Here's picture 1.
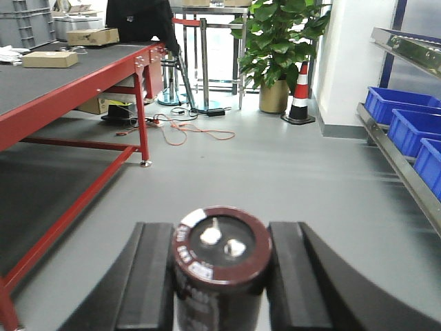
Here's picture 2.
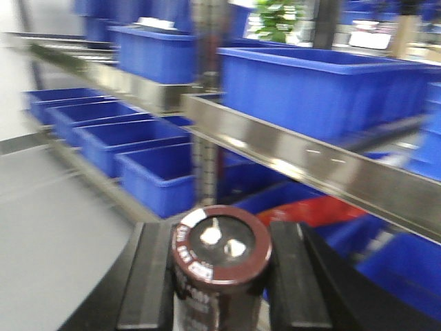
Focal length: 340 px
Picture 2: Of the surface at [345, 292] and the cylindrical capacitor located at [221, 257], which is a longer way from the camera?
cylindrical capacitor located at [221, 257]
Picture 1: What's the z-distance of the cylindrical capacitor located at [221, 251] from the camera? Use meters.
0.10
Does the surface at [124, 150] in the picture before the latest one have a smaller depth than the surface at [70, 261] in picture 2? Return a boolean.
false
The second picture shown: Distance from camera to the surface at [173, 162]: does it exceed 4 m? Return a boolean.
false
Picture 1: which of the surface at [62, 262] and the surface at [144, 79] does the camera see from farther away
surface at [144, 79]
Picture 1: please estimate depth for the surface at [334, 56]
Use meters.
2.55
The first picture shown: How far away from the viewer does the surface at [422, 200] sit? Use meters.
1.47
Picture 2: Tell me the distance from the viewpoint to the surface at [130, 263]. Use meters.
0.09
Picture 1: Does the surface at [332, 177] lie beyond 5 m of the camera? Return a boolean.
false
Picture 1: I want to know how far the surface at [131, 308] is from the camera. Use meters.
0.08
